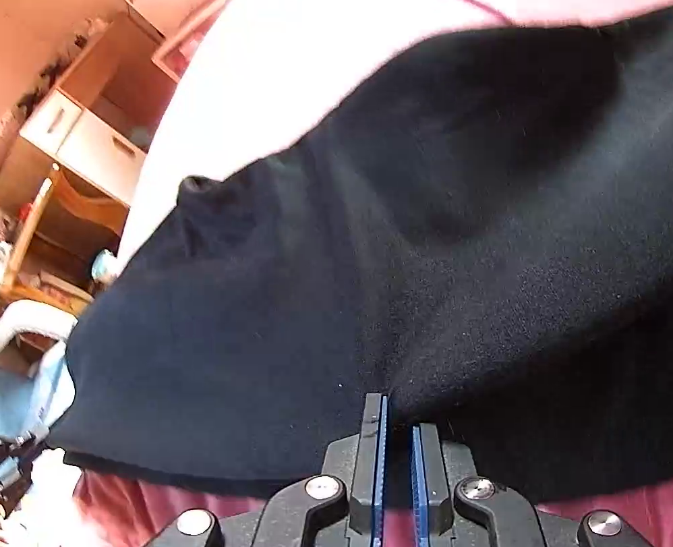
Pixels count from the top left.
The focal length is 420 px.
Operator: Say the depth of the spot at [560, 441].
A: 11.2cm
B: 7.4cm
Robot: A: 11.2cm
Operator: Say the depth of the spot at [94, 25].
A: 572.1cm
B: 299.2cm
C: 81.8cm
D: 156.5cm
Robot: D: 156.5cm
Operator: Say the depth of the spot at [427, 402].
A: 10.8cm
B: 6.9cm
C: 4.4cm
Robot: A: 10.8cm
Operator: Say the depth of the spot at [157, 192].
A: 21.6cm
B: 46.9cm
C: 9.9cm
D: 4.6cm
Robot: B: 46.9cm
